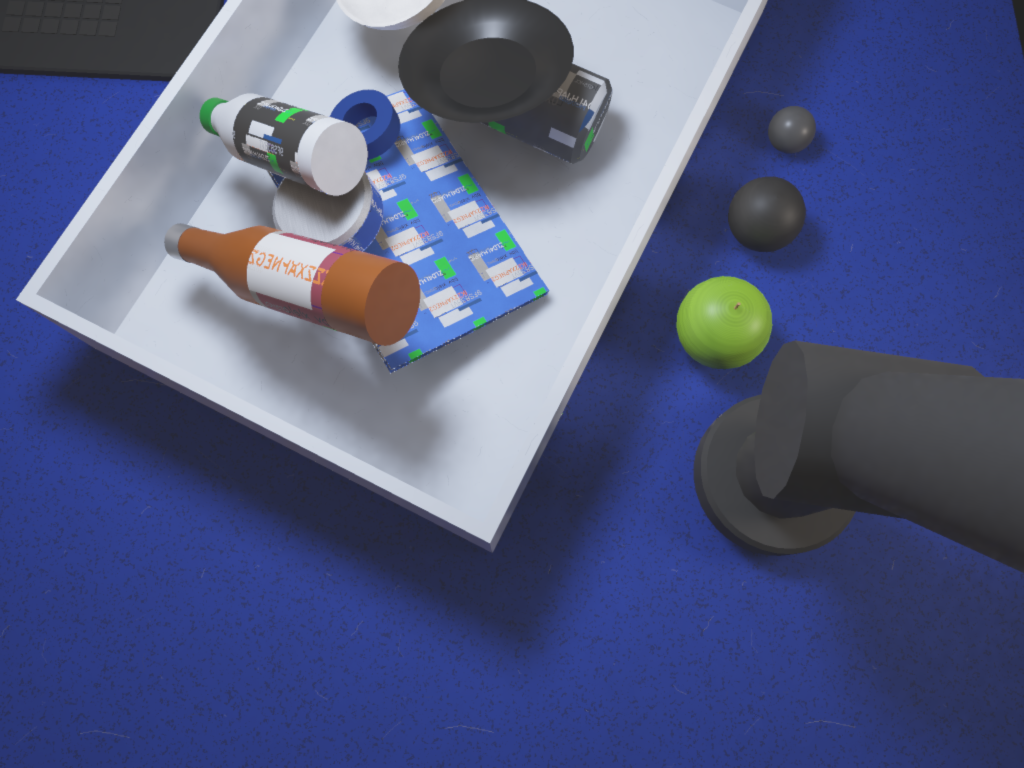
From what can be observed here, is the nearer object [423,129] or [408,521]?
[408,521]

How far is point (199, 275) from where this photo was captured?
0.741m

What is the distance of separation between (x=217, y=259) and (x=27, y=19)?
0.406 meters

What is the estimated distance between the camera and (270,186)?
30.11 inches

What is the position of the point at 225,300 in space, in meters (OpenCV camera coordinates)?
(-0.260, -0.076, 0.735)

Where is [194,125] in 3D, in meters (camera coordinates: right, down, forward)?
(-0.273, -0.222, 0.697)

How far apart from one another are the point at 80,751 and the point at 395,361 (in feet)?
1.294

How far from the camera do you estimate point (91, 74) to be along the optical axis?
2.590ft

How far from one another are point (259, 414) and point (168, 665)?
9.32 inches

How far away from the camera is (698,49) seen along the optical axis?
807 millimetres

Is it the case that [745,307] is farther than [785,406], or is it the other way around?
[745,307]

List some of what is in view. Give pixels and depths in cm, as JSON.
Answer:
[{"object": "ball", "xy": [766, 214], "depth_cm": 69.6}, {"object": "bottle", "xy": [289, 141], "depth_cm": 59.2}]

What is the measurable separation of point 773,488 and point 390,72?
55.1cm

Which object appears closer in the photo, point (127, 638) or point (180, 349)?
point (127, 638)

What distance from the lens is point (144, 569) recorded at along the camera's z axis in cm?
67.6

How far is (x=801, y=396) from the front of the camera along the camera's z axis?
47.8cm

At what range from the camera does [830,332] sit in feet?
2.410

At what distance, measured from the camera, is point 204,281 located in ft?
2.426
